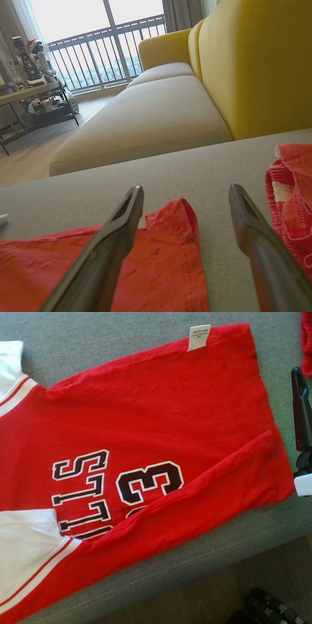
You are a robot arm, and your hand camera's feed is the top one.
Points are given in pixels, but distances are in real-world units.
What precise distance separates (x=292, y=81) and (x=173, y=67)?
187.0 cm

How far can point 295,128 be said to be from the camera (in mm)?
502

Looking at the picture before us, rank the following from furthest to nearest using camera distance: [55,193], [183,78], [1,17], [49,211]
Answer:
[1,17], [183,78], [55,193], [49,211]

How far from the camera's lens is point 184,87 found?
3.621 ft

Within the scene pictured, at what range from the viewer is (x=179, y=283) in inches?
6.69

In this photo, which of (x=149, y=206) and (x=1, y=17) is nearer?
(x=149, y=206)

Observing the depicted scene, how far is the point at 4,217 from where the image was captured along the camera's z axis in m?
0.327

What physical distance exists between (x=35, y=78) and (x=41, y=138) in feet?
2.959

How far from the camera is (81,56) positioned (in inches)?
153.57

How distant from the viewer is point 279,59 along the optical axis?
45.8 centimetres

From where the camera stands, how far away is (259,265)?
65mm

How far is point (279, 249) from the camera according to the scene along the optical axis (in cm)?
6.4

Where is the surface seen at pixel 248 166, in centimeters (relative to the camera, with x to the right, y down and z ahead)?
(13.5, 1.5, 30.0)

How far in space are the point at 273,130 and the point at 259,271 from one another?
0.536 meters

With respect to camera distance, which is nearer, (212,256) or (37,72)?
(212,256)

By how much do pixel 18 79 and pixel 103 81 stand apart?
147.2 centimetres

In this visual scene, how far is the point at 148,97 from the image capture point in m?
1.055

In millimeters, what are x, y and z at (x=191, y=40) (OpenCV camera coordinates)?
(308, -994, 1896)

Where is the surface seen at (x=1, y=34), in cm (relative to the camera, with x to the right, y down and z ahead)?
(-218.7, -173.0, 337.2)

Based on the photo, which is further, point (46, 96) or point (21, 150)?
point (46, 96)

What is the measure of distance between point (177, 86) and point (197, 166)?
0.901 m

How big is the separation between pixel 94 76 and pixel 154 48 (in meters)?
1.666

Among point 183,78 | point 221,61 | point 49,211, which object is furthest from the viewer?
point 183,78
